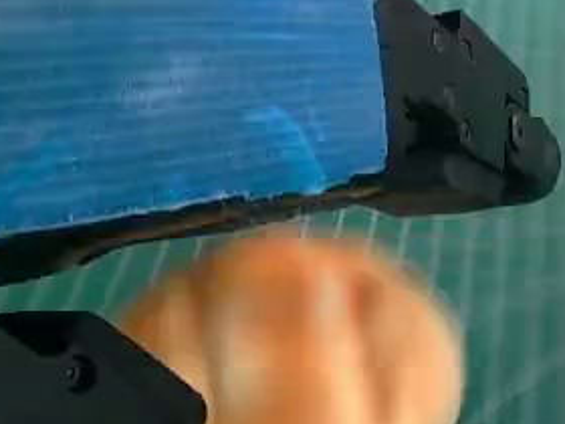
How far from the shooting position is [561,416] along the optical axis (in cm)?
17.7

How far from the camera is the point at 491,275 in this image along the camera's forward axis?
0.675ft

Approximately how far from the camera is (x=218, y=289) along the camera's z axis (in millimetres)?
153

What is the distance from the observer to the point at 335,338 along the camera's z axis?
147 millimetres

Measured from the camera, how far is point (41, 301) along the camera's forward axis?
0.702ft

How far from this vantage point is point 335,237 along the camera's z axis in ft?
0.716

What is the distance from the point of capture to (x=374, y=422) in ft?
0.463

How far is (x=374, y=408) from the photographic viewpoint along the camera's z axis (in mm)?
143

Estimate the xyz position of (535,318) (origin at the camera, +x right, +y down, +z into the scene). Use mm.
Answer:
(65, 27, 196)

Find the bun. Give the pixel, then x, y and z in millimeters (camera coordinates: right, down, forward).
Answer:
(305, 386), at (4, 31, 141)

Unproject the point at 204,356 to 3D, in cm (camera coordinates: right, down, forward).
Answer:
(-1.4, 2.6, 14.5)
